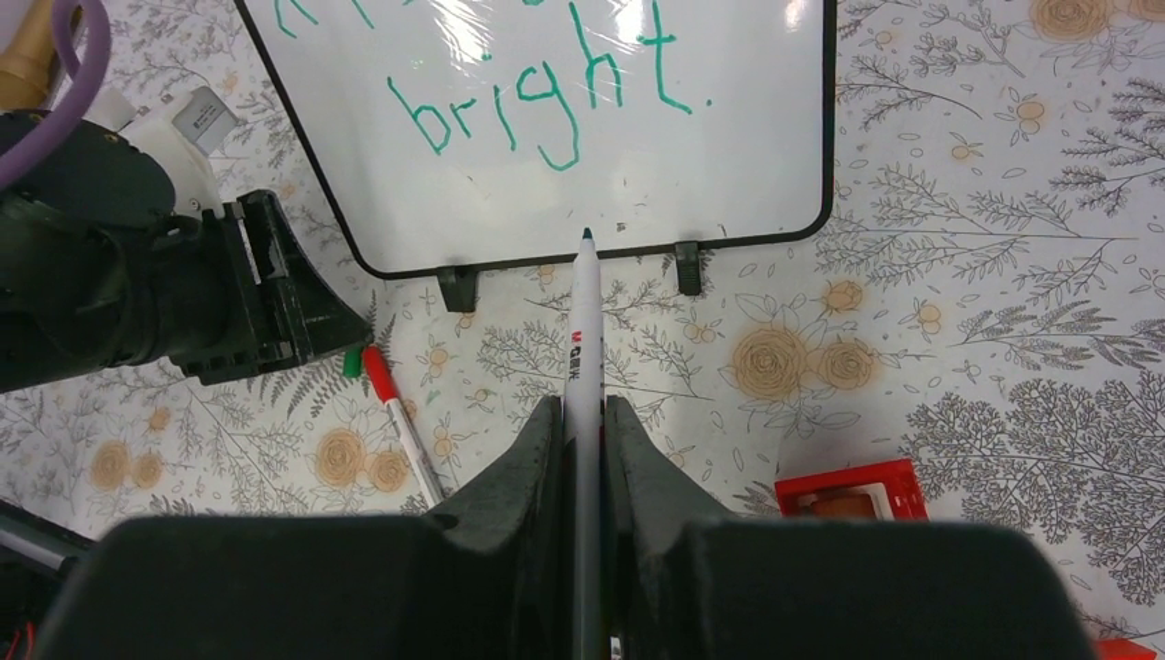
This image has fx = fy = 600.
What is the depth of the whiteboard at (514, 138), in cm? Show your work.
Real size: about 29.8 cm
Edge pixels: (301, 138), (830, 138)
Size in the image = 830 - 301 = 529 px
Distance from the camera = focal length * real size / size in the image = 600 * 29.8 / 529 = 33.8 cm
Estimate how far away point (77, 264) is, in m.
0.218
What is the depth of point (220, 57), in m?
0.541
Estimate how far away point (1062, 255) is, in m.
0.309
